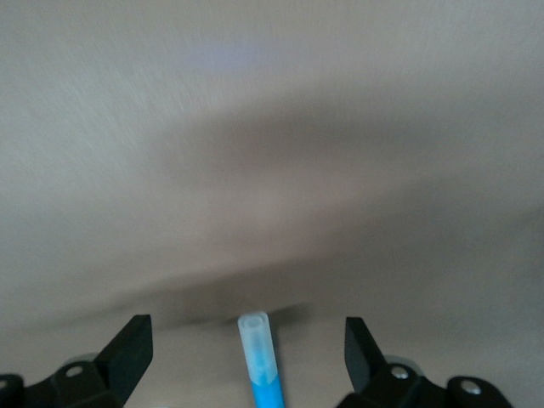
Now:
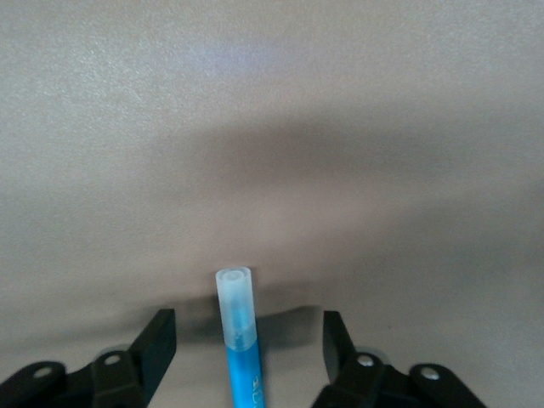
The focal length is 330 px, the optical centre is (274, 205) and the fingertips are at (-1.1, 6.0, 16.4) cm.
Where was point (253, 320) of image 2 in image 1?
[273, 357]
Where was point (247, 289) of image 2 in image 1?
[267, 332]
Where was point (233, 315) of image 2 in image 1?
[256, 356]
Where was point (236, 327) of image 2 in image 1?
[259, 366]
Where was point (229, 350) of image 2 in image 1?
[253, 385]
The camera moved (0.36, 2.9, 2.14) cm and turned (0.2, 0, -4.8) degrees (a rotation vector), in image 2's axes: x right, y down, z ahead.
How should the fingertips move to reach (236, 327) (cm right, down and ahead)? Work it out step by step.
Same point in image 1: (259, 366)
Lens distortion: small
Corrected for the turn = (259, 366) rotated by (-0.2, 0, 4.8) degrees = (245, 366)
Disparity in y = 366 - 327 = 39 px
Pixels from centre = 366 - 205 = 161 px
Depth = (focal length * move down - pixels from centre * move ahead) / disparity = (330 * 2.9 - 161 * 2.14) / 39 = (957 - 344.54) / 39 = 612.46 / 39 = 15.7 cm
Right of the camera = (x - centre x) * depth / focal length = (236 - 274) * 15.7 / 330 = -1.8 cm
Down from the camera = (y - centre y) * depth / focal length = (327 - 205) * 15.7 / 330 = 5.8 cm
From the fingertips = (right, down, depth) - fingertips = (-1.8, 5.8, 15.7) - (-1.1, 6.0, 16.4) = (-0.7, -0.2, -0.7) cm
If I closed now, would that point be between the fingertips? yes
